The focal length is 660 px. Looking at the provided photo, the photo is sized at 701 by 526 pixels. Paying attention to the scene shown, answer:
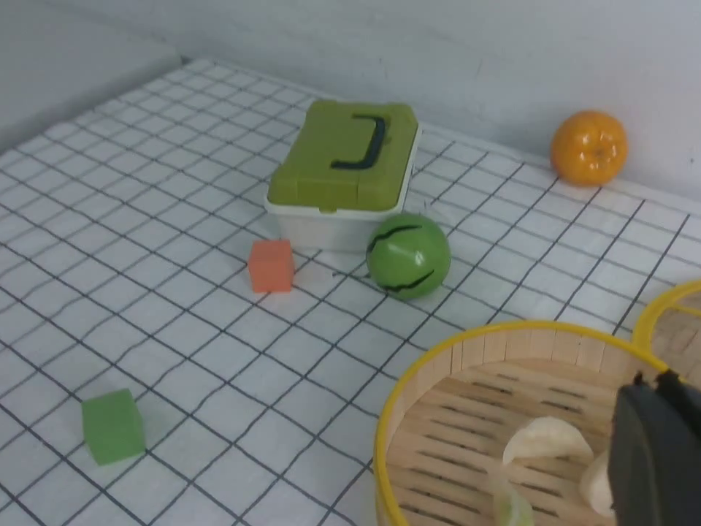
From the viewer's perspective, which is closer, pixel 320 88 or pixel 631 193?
pixel 631 193

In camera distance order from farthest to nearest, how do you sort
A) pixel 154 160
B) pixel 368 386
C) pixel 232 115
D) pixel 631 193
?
1. pixel 232 115
2. pixel 154 160
3. pixel 631 193
4. pixel 368 386

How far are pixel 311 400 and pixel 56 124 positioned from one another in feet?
1.860

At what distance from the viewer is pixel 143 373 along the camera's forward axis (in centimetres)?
50.3

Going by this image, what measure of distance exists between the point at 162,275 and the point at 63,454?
0.189 m

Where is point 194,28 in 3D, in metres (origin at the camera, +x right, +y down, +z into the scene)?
(-0.220, -0.333, 0.957)

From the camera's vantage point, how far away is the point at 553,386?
0.463 m

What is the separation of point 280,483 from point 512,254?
297 millimetres

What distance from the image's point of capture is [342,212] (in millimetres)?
574

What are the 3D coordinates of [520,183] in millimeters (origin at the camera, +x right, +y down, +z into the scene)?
(178, -84, 685)

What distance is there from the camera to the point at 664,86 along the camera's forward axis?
24.38 inches

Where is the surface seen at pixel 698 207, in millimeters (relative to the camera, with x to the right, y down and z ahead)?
(342, -55, 638)

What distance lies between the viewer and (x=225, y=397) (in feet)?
1.573

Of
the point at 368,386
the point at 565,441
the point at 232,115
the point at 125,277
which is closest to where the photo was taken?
the point at 565,441

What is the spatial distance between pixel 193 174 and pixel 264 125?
125mm

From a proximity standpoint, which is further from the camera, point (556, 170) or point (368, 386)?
point (556, 170)

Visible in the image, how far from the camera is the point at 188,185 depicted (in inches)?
28.14

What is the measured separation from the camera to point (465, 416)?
1.476ft

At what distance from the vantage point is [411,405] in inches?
17.88

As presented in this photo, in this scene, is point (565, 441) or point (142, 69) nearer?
point (565, 441)

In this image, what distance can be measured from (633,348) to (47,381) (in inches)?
16.68

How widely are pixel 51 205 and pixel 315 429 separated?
413 mm

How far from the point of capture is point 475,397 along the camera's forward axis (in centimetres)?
46.1
